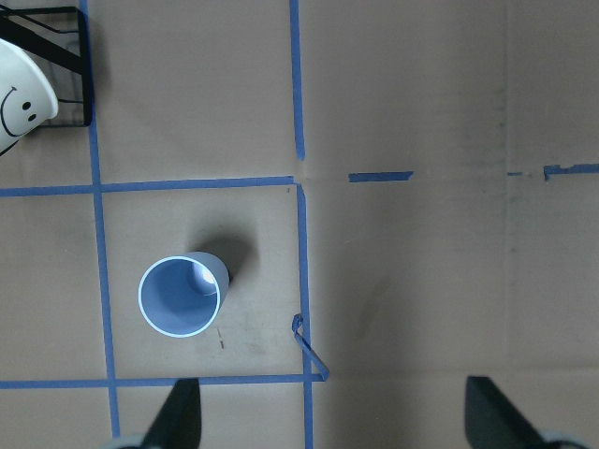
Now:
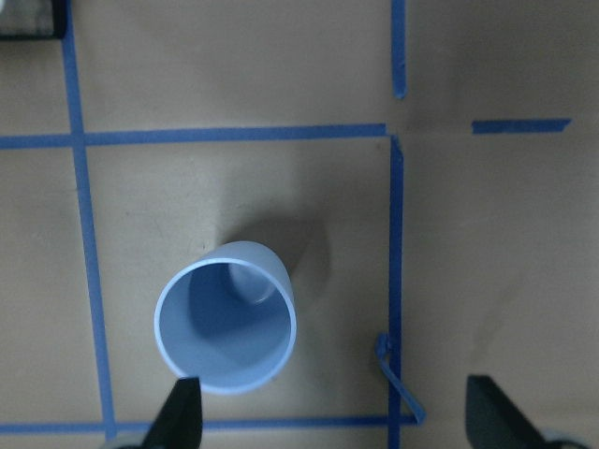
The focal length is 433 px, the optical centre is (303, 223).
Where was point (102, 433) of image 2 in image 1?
[106, 387]
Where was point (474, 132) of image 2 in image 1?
[350, 180]
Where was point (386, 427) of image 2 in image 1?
[302, 383]
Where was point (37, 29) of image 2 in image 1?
[74, 121]
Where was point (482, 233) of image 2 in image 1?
[360, 247]
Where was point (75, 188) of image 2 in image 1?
[94, 219]
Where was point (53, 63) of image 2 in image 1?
[83, 141]
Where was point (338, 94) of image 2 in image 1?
[261, 158]
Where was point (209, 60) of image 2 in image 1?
[180, 138]
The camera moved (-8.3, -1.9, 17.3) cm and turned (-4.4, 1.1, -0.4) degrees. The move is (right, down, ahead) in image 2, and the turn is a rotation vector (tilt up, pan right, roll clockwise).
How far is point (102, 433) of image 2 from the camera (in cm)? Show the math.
In image 1: (106, 387)
Lens distortion: small
Corrected for the turn = (106, 387) rotated by (4.4, -1.1, 0.4) degrees = (100, 350)
Disparity in y = 350 − 433 = -83 px
Pixels from centre = 350 − 223 = 127 px
Depth = (focal length × move down − pixels from centre × move ahead) / disparity = (433 × (-1.9) − 127 × 17.3) / (-83) = (-822.7 − 2197.1) / (-83) = -3019.8 / (-83) = 36.4 cm
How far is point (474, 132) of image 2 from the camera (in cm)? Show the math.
In image 1: (350, 180)
Lens distortion: small
Corrected for the turn = (350, 180) rotated by (4.4, -1.1, 0.4) degrees = (342, 147)
Disparity in x = 342 − 474 = -132 px
Pixels from centre = 342 − 303 = 39 px
Depth = (focal length × move right − pixels from centre × move ahead) / disparity = (433 × (-8.3) − 39 × 17.3) / (-132) = (-3593.9 − 674.7) / (-132) = -4268.6 / (-132) = 32.3 cm
